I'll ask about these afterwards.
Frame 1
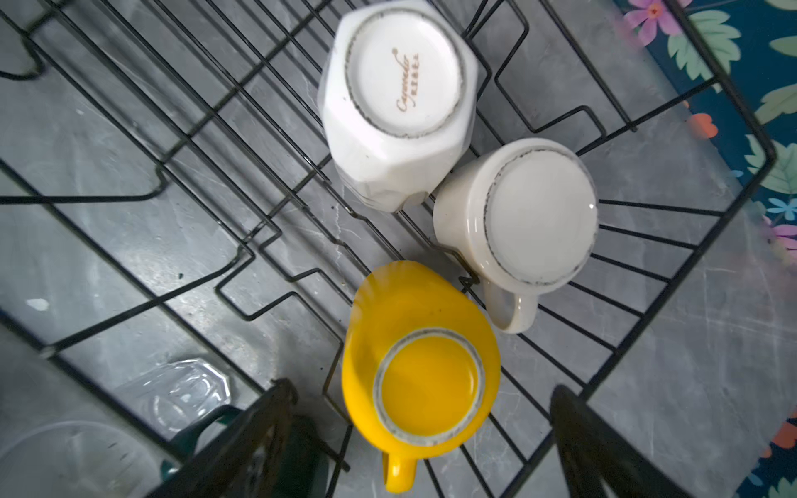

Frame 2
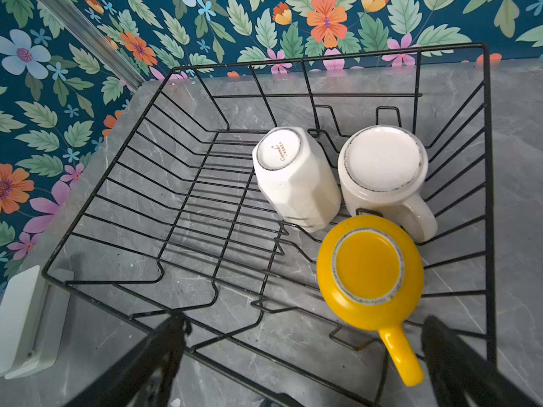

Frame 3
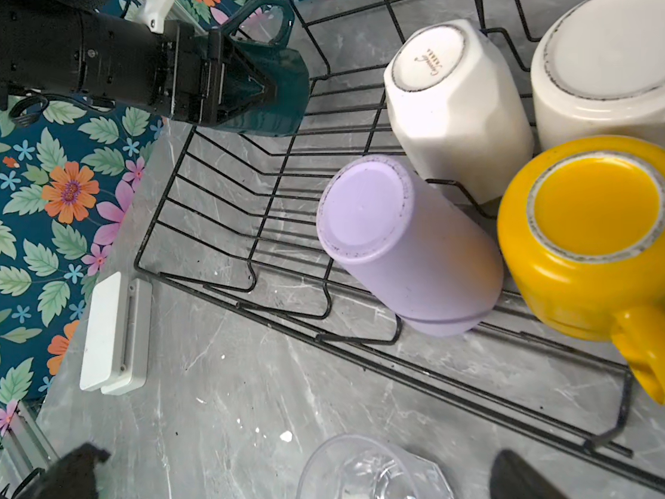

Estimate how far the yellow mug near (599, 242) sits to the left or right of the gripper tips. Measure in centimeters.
Right: 13.6 centimeters
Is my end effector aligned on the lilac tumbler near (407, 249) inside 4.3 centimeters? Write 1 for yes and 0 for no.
0
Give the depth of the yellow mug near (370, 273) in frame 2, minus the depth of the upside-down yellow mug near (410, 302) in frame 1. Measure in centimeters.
4.3 centimeters
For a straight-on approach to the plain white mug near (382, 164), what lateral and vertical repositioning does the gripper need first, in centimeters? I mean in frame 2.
Right: 7.9 centimeters; up: 0.6 centimeters
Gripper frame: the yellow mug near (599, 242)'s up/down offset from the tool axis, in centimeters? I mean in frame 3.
Up: 0.8 centimeters
